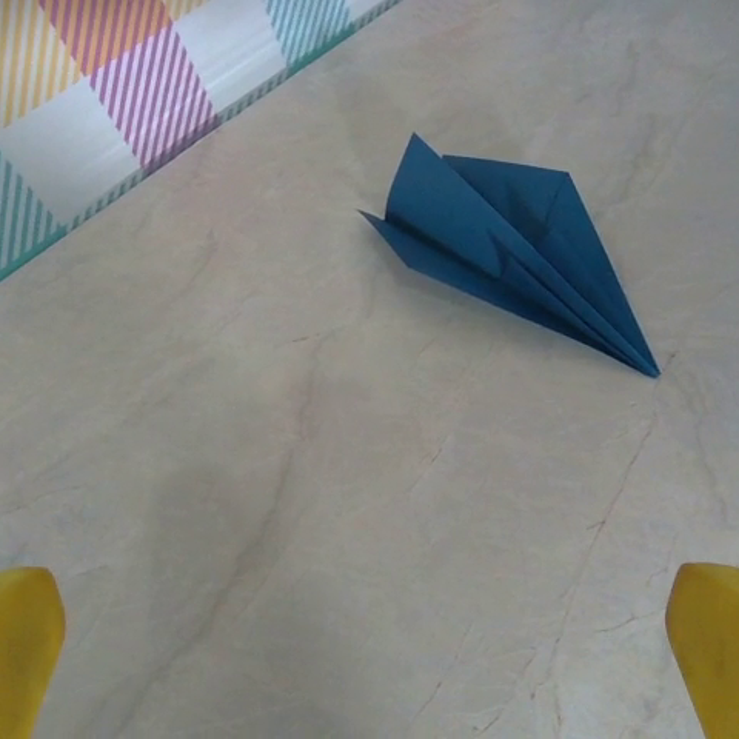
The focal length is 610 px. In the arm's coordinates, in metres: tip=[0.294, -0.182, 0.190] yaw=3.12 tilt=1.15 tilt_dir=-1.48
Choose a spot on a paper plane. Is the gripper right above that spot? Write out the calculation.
Paper plane: at (521, 247)
Going straight down, the gripper lands: below the image
Offset right in the image ≈ 0.058 m
Offset up in the image ≈ 0.224 m
Image right, in the arm's axes = (cos(yaw), sin(yaw)) = (cos(3.12), sin(3.12)) = (-1.000, 0.022)
Image up, in the arm's axes = (-sin(yaw), cos(yaw)) = (-0.022, -1.000)
Move = offset right × image right + offset up × image up = 0.058 × (-1.000, 0.022) + 0.224 × (-0.022, -1.000) = (-0.063, -0.223) m
Goal = tip + move = (0.294, -0.182) + (-0.063, -0.223) = (0.231, -0.405) m
Distance to move = √((-0.063)² + (-0.223)²) = 0.232 m
Lined up (within 0.02 m)? 0.232 ≥ 0.02, so no
